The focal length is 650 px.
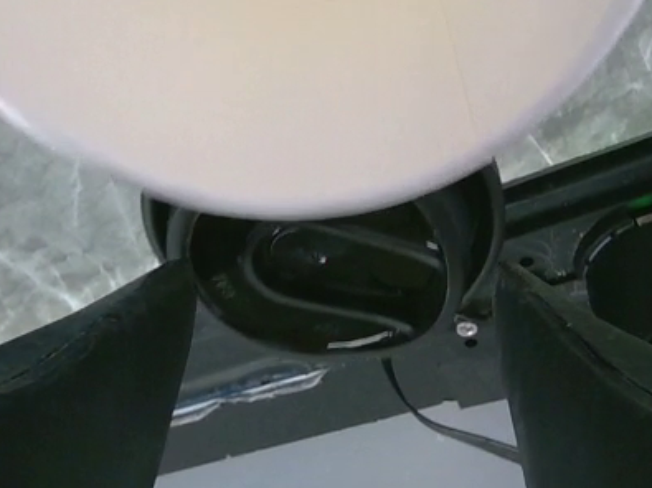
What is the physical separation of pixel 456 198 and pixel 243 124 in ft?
0.197

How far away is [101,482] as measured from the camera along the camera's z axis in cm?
10.5

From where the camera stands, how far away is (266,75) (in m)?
0.102

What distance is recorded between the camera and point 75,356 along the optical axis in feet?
0.313

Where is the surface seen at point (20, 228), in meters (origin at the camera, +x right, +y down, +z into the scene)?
(-0.137, -0.007, 0.299)

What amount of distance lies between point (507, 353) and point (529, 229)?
0.461 ft

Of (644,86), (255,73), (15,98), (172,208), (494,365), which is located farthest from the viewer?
(494,365)

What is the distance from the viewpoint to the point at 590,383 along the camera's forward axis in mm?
86

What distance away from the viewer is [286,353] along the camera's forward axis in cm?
17.1

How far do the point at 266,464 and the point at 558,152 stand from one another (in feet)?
0.886

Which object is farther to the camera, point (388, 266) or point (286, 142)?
point (388, 266)

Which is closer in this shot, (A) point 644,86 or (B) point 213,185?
(B) point 213,185

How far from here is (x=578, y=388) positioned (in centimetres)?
9.0

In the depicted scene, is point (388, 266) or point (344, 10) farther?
point (388, 266)

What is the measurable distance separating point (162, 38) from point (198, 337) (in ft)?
0.823

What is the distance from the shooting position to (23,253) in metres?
0.309

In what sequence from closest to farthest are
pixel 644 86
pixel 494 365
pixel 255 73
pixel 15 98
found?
pixel 15 98 < pixel 255 73 < pixel 644 86 < pixel 494 365

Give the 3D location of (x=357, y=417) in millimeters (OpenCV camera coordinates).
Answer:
(18, 97, 368)

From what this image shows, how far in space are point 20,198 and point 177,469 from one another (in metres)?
0.212

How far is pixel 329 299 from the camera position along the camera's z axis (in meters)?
0.160

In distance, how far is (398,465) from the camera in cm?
40.0

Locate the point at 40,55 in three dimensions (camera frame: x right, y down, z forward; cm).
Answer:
(-3.7, -2.5, 8.5)
